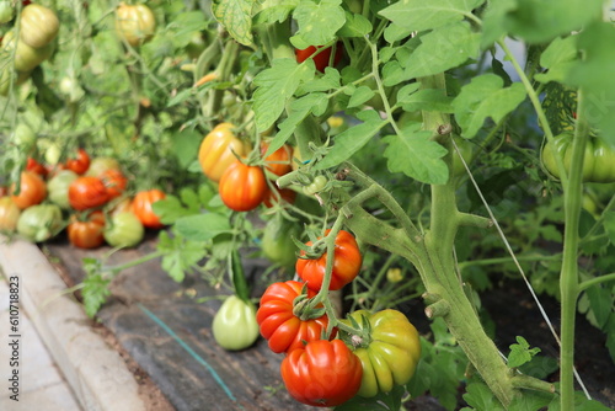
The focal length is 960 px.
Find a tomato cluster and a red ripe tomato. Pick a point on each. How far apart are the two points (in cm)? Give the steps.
Tomato cluster: pixel (242, 170), depth ≈ 119.2 cm
Red ripe tomato: pixel (285, 320), depth ≈ 93.9 cm
Gap across the image ≈ 16.7 cm
Depth gap = 119.2 − 93.9 = 25.3 cm
Distance = √(gap across the image² + depth gap²) = √(16.7² + 25.3²) = 30.3 cm
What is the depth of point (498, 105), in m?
0.72
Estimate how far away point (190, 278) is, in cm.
168.5
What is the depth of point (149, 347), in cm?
142.5
